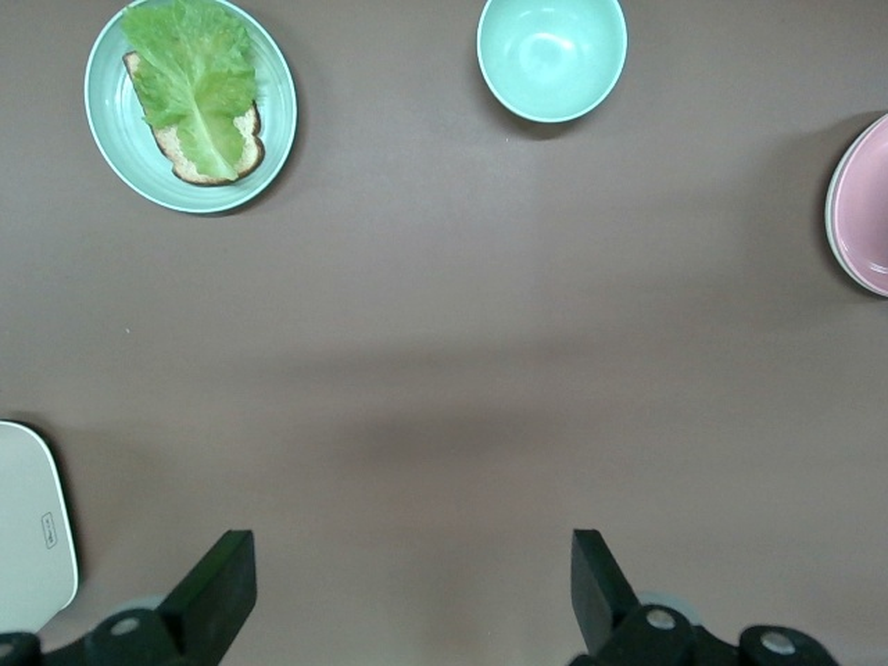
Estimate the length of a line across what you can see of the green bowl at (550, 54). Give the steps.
Physical size ≈ 13.2 cm
Edges: (479, 61), (623, 61)
Apparent size = 623 − 479 = 144 px
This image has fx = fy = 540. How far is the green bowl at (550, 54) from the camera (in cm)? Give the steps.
Distance = focal length × physical size ÷ apparent size = 540 × 13.2 ÷ 144 = 49.5 cm
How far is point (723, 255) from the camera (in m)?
0.57
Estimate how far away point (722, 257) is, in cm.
56.7
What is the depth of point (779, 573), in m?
0.63
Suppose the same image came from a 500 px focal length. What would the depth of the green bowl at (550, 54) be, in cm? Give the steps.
Distance = focal length × physical size ÷ apparent size = 500 × 13.2 ÷ 144 = 45.8 cm
